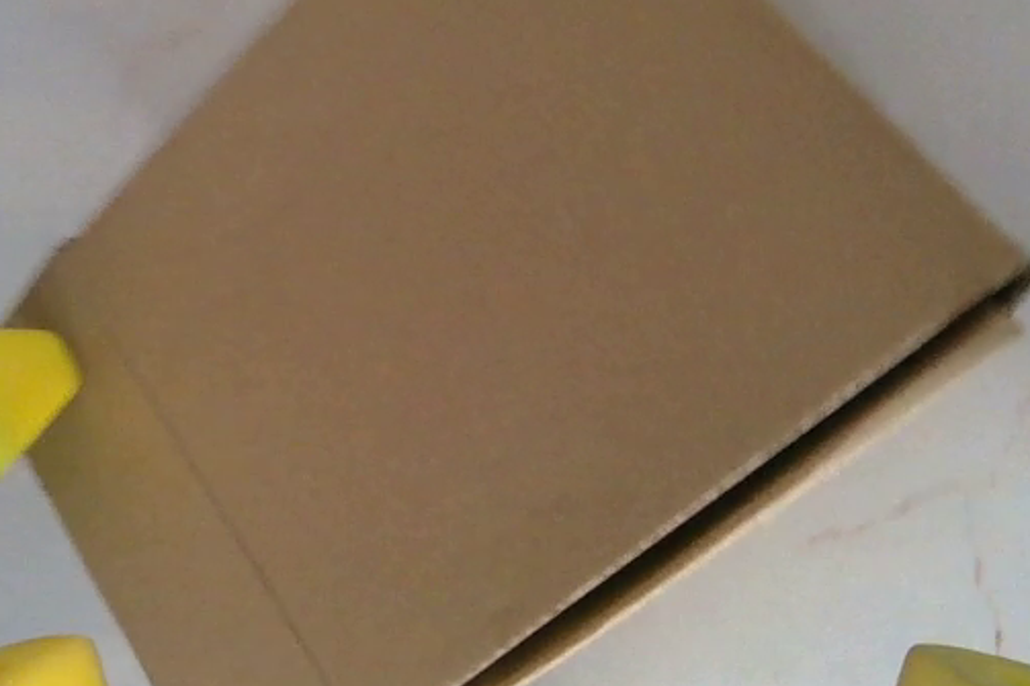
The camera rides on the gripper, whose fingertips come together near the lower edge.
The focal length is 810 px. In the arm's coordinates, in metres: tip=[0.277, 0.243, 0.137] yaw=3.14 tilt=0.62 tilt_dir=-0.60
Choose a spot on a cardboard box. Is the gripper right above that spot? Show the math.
Cardboard box: pixel (529, 261)
Spot straight below the gripper: (682, 533)
Gap right in the image ≈ -0.034 m
Gap up in the image ≈ 0.051 m
Image right, in the arm's axes = (cos(yaw), sin(yaw)) = (cos(3.14), sin(3.14)) = (-1.000, 0.002)
Image up, in the arm's axes = (-sin(yaw), cos(yaw)) = (-0.002, -1.000)
Move = gap right × image right + gap up × image up = -0.034 × (-1.000, 0.002) + 0.051 × (-0.002, -1.000) = (0.034, -0.051) m
Target = tip + move = (0.277, 0.243) + (0.034, -0.051) = (0.311, 0.192) m
Distance to move = √(0.034² + (-0.051)²) = 0.061 m
Lined up (within 0.02 m)? 0.061 ≥ 0.02, so no
